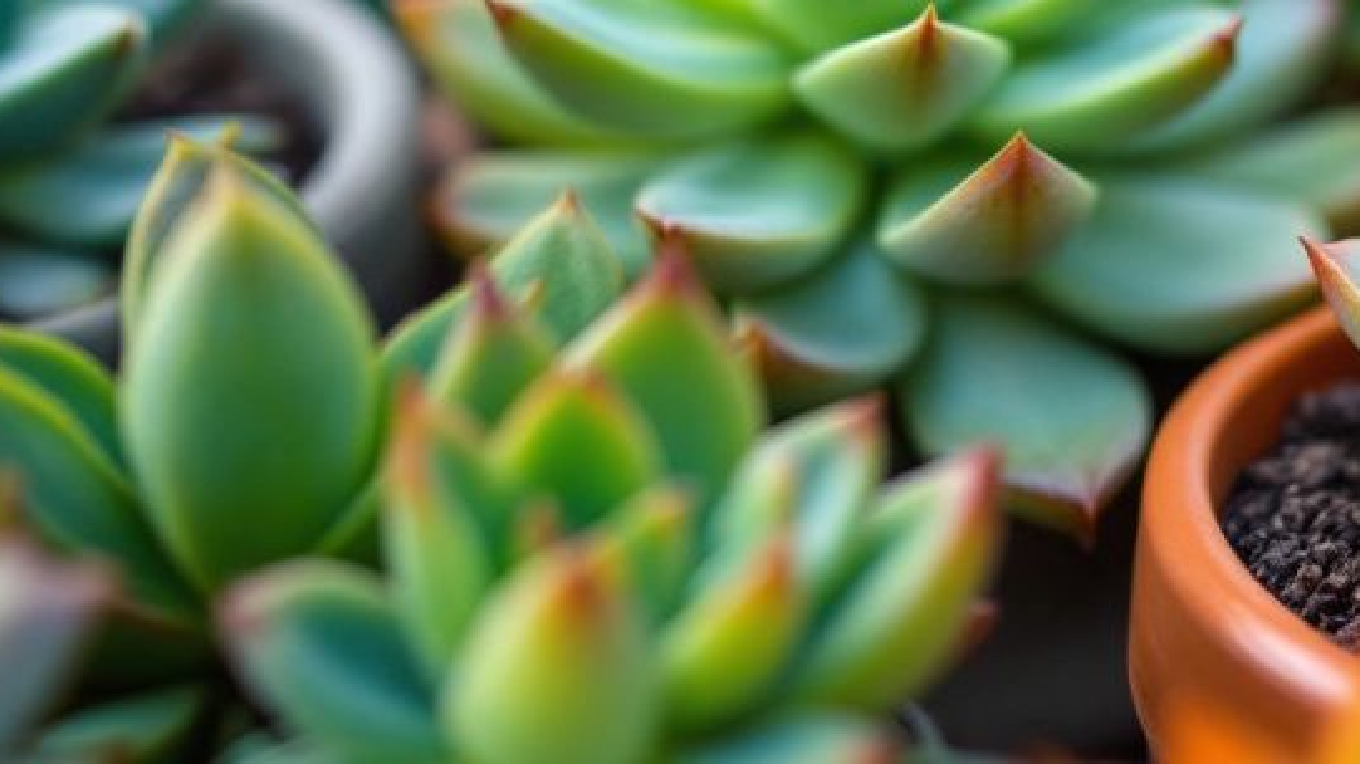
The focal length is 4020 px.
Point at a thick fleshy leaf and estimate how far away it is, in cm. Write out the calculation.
Position in the image: (245, 385)
Opposite edges: (240, 159), (245, 566)
Apparent size = √((245 - 240)² + (566 - 159)²) = 407 px
True size ≈ 4.2 cm
Distance from the camera = focal length × true size / apparent size = 4020 × 4.2 / 407 = 41.5 cm
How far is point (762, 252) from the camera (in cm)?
47.8
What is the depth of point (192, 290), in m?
0.405
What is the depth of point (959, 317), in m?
0.500
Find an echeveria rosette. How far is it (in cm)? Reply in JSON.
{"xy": [916, 38], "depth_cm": 46.7}
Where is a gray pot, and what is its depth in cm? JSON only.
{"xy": [343, 119], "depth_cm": 53.2}
